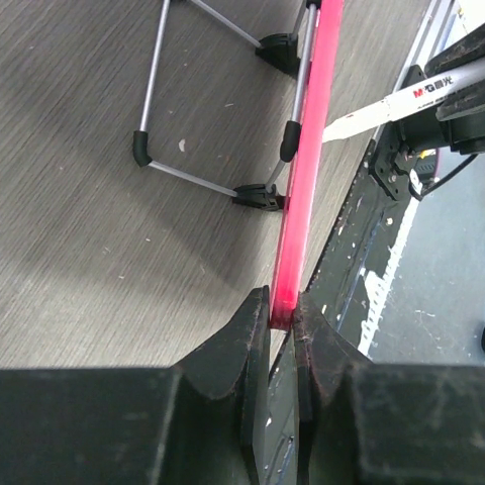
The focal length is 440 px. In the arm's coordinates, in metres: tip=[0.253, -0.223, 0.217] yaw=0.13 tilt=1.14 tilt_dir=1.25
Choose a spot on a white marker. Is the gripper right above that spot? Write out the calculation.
White marker: at (429, 91)
Going straight down, the gripper lands at: (77, 289)
Error right in the picture ≈ 0.047 m
Error up in the picture ≈ 0.077 m
Picture right, in the arm's axes = (cos(yaw), sin(yaw)) = (cos(0.13), sin(0.13)) = (0.992, 0.130)
Picture up, in the arm's axes = (-sin(yaw), cos(yaw)) = (-0.130, 0.992)
Move = error right × picture right + error up × picture up = 0.047 × (0.992, 0.130) + 0.077 × (-0.130, 0.992) = (0.037, 0.082) m
Target = tip + move = (0.253, -0.223) + (0.037, 0.082) = (0.290, -0.141) m
Distance to move = √(0.037² + 0.082²) = 0.090 m
Lined up (within 0.02 m)? 0.090 ≥ 0.02, so no
